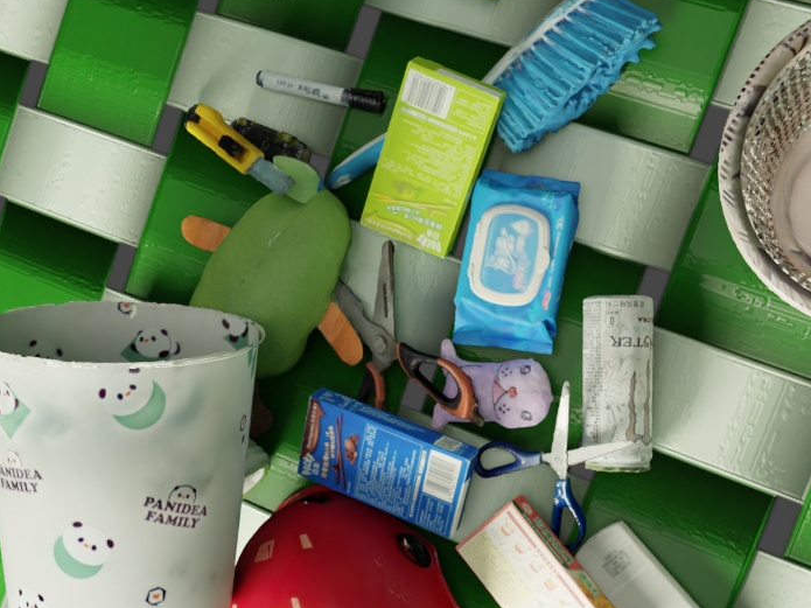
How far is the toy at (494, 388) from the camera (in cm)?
94.4
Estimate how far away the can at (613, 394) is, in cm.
90.3
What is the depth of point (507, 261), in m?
0.905
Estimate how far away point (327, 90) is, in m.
0.999
